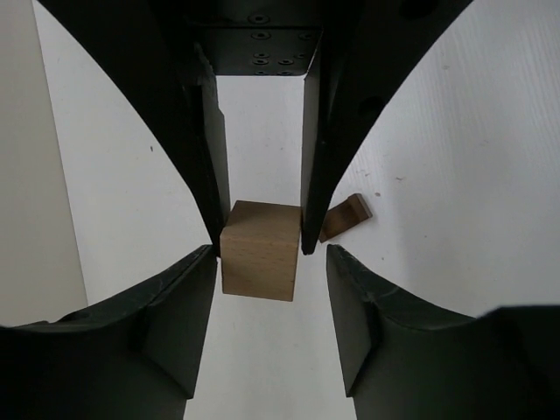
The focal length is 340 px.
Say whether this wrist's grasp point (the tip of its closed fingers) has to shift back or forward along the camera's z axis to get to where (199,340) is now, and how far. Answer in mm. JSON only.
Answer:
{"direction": "back", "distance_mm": 26}

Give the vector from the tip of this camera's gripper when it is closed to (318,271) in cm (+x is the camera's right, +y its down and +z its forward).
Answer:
(4.8, 5.1, 25.7)

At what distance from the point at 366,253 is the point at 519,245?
0.483 ft

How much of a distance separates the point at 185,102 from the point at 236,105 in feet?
1.188

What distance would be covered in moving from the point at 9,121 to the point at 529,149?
660mm

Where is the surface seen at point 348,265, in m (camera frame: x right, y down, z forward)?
(0.022, 0.017, 0.115)

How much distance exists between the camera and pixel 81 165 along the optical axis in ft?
1.779

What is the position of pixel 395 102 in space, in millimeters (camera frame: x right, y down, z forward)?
(121, -119, 363)

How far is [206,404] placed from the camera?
47.7cm

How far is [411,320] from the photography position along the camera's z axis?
68 mm

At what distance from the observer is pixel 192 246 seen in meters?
0.472

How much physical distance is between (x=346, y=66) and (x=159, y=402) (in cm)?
9.6

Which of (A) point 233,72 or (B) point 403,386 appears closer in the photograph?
(B) point 403,386

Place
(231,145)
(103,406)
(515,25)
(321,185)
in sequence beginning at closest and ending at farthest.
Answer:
(103,406), (321,185), (515,25), (231,145)

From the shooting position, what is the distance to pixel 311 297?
0.412 m

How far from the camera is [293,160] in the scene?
1.346 feet

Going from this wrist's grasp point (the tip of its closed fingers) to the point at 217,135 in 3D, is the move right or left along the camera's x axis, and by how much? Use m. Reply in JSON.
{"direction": "left", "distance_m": 0.018}

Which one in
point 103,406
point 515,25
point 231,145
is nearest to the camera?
point 103,406

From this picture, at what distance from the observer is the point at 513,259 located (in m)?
0.331

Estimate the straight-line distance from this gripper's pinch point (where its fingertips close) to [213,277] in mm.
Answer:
27

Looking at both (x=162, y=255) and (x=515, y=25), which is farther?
(x=162, y=255)

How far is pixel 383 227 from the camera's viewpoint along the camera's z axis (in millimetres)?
375

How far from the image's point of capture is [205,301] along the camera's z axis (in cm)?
13.3

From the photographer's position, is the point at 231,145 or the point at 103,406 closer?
the point at 103,406

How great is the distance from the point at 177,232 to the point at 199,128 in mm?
401

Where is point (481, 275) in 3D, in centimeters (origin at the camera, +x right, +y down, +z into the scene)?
(20.0, 6.1, 34.1)

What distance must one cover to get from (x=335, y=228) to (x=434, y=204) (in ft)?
0.348
